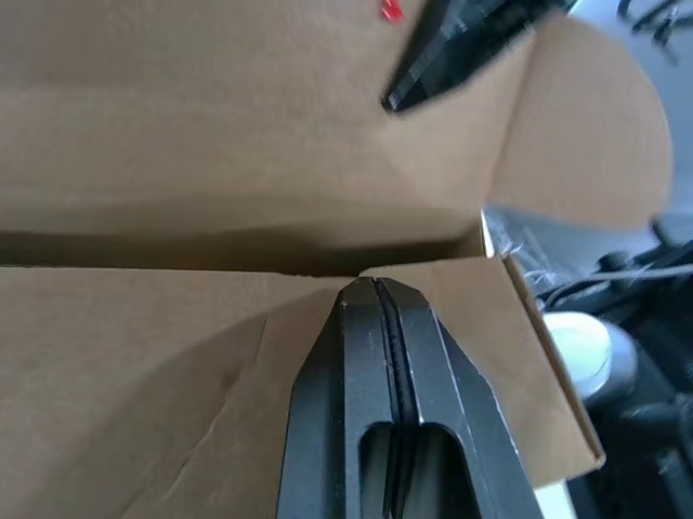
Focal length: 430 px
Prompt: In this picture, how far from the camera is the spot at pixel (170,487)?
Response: Roughly 0.079 m

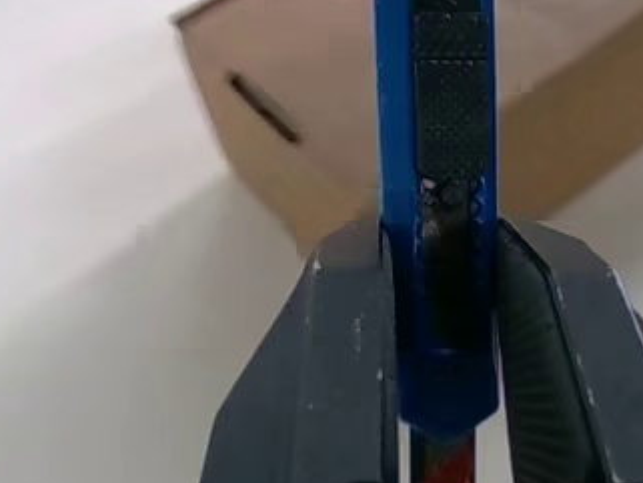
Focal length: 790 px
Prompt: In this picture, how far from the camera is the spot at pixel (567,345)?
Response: Roughly 0.067 m

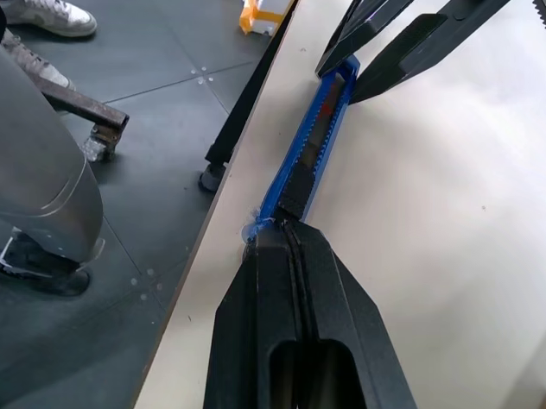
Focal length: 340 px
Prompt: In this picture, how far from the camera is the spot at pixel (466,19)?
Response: Roughly 0.130 m

